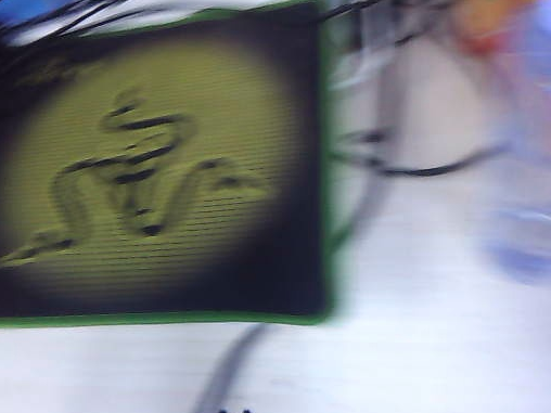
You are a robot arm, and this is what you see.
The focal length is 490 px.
- range to the spot at pixel column 247, row 205: 27.9 centimeters.
- est. distance the spot at pixel column 460, row 39 to the spot at pixel column 500, row 263: 20.5 centimeters.
- the spot at pixel column 500, row 263 depth: 29.7 centimeters.
- range to the spot at pixel column 101, row 398: 30.6 centimeters.
- measured depth of the spot at pixel column 460, row 39: 40.8 centimeters.
- 3D distance between the spot at pixel column 101, row 398 and the spot at pixel column 247, row 205: 15.4 centimeters.
- the spot at pixel column 103, row 240 camera depth: 28.9 centimeters.
